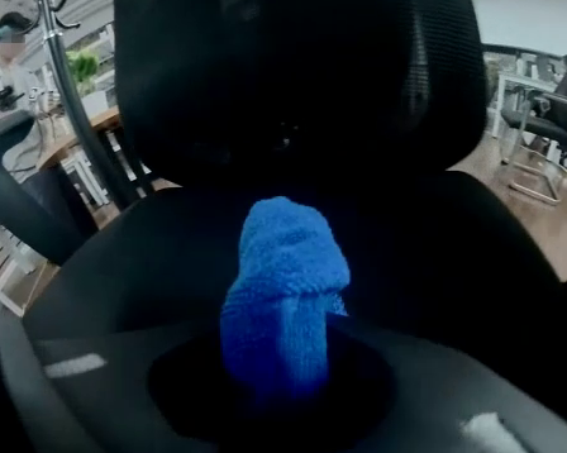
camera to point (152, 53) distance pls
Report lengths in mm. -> 136 mm
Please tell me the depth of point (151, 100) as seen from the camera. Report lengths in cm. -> 18.3 cm
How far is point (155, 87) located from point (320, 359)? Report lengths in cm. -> 29.6 cm
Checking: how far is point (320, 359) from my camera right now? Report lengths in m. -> 0.072 m
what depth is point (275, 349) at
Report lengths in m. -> 0.068 m
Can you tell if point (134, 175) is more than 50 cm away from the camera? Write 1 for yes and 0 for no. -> 1
